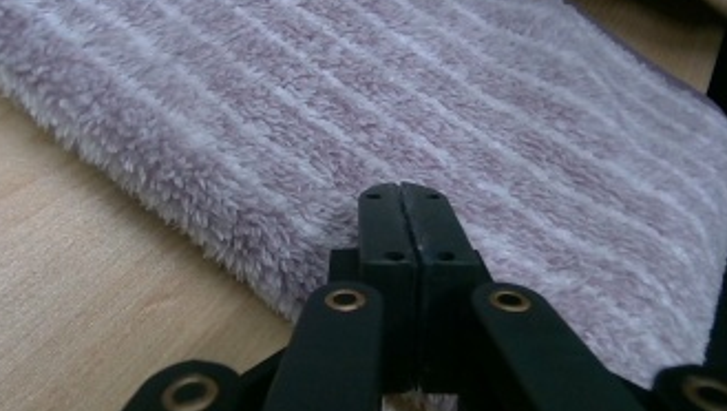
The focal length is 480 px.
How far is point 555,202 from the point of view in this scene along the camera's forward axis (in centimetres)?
12.2

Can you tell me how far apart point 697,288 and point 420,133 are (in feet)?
0.253

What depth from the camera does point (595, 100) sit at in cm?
15.1

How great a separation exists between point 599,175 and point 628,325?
1.80 inches

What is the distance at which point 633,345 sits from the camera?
0.101m

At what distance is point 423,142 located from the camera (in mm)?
120

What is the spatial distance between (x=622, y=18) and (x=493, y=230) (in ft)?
0.485

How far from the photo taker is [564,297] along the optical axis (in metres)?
0.103

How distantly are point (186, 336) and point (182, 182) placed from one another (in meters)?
0.031

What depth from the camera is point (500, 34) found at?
15.9 centimetres

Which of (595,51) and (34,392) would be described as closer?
(34,392)

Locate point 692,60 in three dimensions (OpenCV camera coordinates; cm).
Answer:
(13.9, -6.1, 20.3)

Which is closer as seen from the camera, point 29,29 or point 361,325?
point 361,325

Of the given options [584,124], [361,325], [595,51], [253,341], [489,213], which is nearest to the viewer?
[361,325]

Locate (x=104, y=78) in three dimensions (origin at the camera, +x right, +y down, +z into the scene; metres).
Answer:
(-0.051, -0.025, 0.093)

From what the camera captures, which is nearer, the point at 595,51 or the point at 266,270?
the point at 266,270

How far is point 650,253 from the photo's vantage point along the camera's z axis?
0.394 feet

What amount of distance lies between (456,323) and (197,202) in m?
0.050

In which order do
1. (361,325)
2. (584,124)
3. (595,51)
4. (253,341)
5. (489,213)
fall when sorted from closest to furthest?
(361,325) < (253,341) < (489,213) < (584,124) < (595,51)

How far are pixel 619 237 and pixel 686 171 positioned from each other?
44mm

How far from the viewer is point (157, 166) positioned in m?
0.088

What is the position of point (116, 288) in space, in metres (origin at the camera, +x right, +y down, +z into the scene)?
(-0.050, 0.017, 0.095)

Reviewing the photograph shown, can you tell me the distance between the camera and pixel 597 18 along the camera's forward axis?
0.195m
